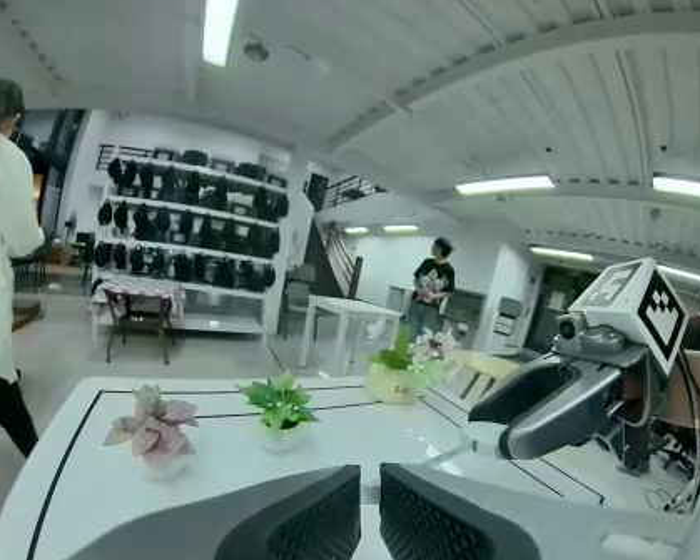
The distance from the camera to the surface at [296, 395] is 0.3 m.
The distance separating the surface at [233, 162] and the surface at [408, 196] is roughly 2.9 m.
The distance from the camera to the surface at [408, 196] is 4.5 m.
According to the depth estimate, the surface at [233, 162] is 2.8 m from the camera.
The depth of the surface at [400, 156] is 3.7 m.
